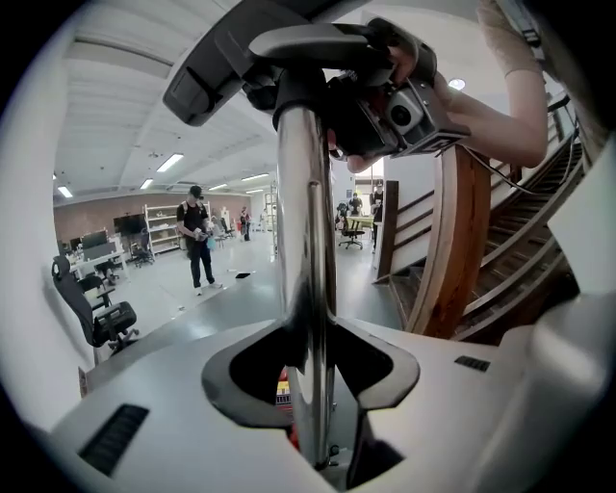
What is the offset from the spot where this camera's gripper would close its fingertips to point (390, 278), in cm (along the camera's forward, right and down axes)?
(153.6, 101.3, 33.4)

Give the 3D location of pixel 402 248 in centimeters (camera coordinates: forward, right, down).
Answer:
(164.2, 119.3, 1.6)

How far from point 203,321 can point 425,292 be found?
165.7cm

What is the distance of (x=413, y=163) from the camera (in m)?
1.350

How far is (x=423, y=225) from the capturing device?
147.4 cm

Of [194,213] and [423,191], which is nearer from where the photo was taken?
[423,191]

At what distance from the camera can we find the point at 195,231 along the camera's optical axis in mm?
1742

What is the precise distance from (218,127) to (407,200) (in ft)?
10.794

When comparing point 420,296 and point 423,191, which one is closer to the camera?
point 420,296

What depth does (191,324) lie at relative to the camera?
1030 millimetres

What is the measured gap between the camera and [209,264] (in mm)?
2118

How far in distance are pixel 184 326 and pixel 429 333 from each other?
5.753 ft

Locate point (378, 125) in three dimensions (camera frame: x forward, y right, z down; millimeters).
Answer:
(102, 65, -112)

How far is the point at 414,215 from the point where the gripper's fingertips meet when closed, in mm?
1928

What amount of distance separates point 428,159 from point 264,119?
2.452 metres

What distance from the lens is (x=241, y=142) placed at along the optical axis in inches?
104.74

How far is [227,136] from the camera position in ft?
7.610

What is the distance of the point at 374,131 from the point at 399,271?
1.929 meters

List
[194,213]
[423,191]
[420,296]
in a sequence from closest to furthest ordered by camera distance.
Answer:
[420,296]
[423,191]
[194,213]

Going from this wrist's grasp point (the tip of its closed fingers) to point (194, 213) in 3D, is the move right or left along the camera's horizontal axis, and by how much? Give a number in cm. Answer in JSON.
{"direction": "left", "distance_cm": 164.8}

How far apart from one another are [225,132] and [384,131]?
3404 millimetres

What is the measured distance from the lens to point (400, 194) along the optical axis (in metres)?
1.503

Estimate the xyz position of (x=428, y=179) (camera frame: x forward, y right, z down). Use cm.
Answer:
(131.6, 140.9, -79.7)

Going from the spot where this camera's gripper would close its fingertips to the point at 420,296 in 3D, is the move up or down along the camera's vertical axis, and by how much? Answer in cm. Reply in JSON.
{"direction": "down", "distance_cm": 16.1}

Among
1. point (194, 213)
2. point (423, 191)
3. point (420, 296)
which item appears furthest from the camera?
point (194, 213)

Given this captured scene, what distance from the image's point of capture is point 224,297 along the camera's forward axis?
59.45 inches
